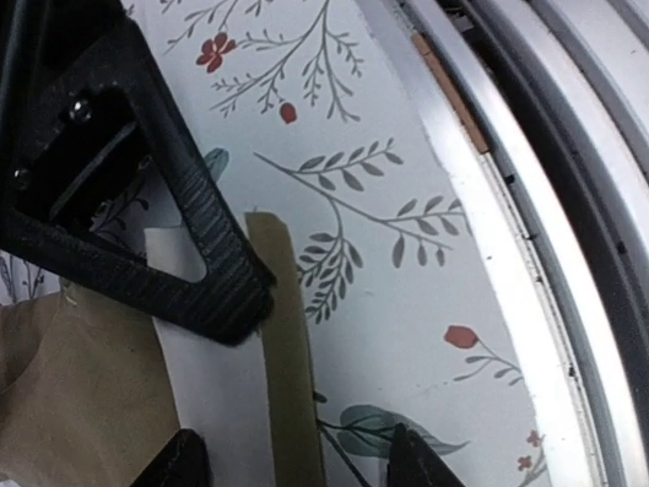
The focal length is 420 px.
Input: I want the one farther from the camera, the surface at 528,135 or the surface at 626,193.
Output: the surface at 528,135
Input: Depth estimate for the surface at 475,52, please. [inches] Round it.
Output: 5 in
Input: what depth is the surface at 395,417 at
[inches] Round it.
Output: 4 in
